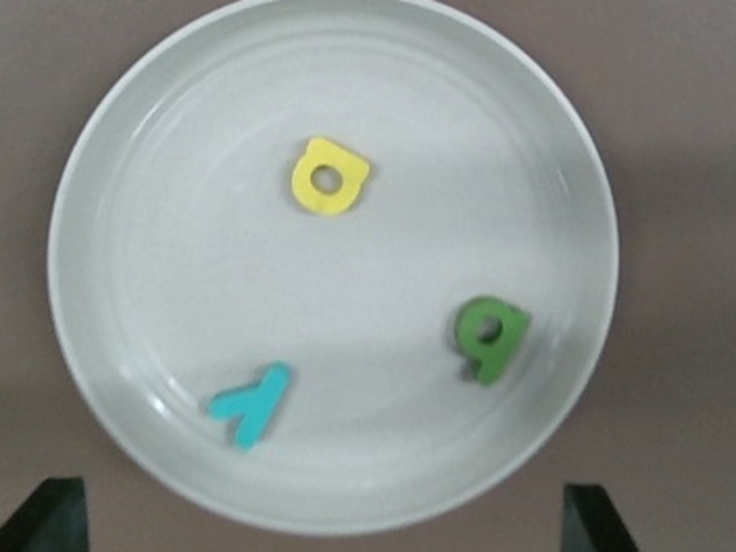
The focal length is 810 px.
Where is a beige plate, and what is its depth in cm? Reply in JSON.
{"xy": [111, 309], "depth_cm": 29.1}
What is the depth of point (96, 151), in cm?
26.9
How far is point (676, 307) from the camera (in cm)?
32.2
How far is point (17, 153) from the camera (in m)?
0.29
